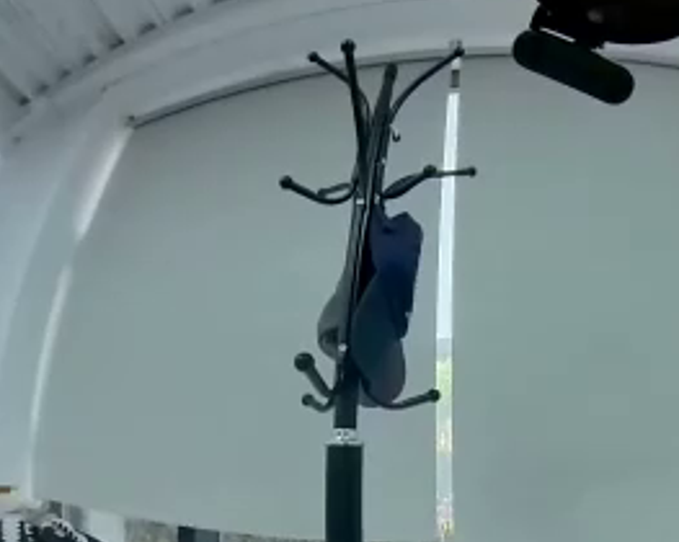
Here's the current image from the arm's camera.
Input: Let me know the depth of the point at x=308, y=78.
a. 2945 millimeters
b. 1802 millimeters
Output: b.
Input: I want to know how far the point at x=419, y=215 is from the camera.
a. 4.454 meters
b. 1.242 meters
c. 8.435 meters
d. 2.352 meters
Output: b.
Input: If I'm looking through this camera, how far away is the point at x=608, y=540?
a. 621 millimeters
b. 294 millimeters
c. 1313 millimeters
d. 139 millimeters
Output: a.
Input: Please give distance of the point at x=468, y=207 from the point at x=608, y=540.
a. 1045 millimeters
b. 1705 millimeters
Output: a.
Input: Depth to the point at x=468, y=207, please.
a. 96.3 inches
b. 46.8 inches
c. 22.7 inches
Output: b.
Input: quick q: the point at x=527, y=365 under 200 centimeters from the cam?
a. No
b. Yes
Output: b.
